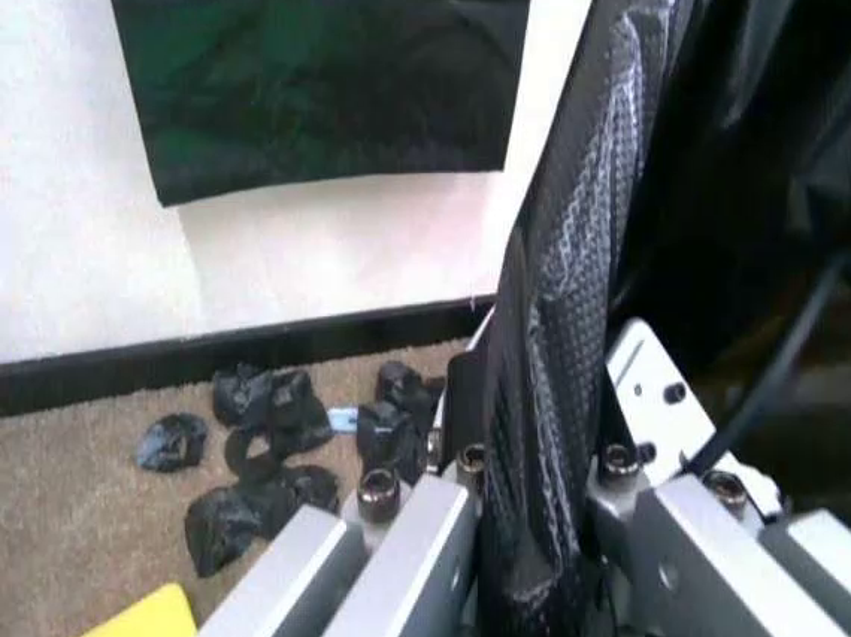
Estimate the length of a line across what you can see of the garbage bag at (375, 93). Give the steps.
Actual size ≈ 29.4 cm
Opposite edges: (133, 93), (515, 93)
Apparent size = 515 − 133 = 382 px
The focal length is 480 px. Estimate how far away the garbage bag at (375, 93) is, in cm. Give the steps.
Distance from the camera = focal length × actual size / apparent size = 480 × 29.4 / 382 = 36.9 cm
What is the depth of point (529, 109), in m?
0.484
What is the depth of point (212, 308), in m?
0.494
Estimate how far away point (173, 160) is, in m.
0.351
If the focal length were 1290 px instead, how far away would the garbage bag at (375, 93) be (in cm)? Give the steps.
Distance from the camera = focal length × actual size / apparent size = 1290 × 29.4 / 382 = 99.3 cm
